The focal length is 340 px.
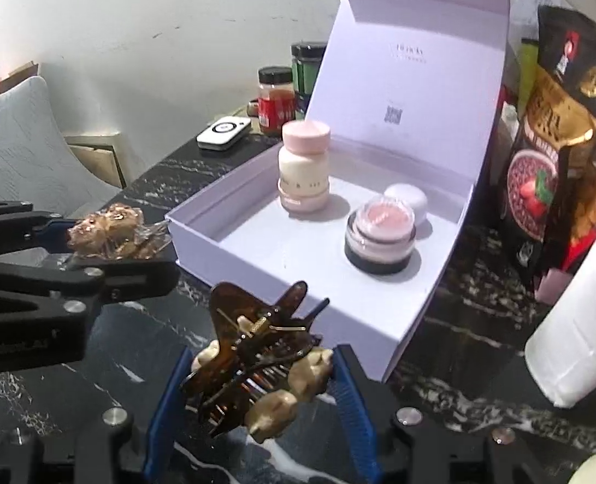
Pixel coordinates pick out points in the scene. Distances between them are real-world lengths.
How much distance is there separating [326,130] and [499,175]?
0.800ft

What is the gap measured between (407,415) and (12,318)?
10.9 cm

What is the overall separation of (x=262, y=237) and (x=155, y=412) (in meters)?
0.27

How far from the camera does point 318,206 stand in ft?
1.21

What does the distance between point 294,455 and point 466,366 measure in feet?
0.49

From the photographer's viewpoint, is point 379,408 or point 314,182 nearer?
point 379,408

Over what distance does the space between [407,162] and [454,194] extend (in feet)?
0.21

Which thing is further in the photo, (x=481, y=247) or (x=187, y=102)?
(x=187, y=102)

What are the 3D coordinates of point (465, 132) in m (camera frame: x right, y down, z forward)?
(0.183, -0.119, 0.318)

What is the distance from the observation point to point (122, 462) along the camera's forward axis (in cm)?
5.7

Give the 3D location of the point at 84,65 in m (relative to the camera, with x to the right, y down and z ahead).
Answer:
(-0.614, -0.547, 0.751)

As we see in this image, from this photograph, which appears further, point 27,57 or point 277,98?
point 27,57

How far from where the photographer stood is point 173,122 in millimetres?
778

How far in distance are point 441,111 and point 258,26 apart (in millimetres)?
420

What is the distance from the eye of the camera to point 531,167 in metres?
0.28

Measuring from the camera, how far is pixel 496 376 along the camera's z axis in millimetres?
221

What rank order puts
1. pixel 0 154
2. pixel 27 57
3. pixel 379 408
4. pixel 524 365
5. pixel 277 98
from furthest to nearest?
1. pixel 27 57
2. pixel 0 154
3. pixel 277 98
4. pixel 524 365
5. pixel 379 408

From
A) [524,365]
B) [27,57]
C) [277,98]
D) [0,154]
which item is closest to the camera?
[524,365]

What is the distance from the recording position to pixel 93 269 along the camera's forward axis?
107mm

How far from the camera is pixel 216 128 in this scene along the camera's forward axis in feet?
1.76

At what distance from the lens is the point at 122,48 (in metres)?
0.68

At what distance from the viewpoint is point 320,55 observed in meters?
0.41

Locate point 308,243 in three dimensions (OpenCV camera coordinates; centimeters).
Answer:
(1.1, 0.2, 33.5)
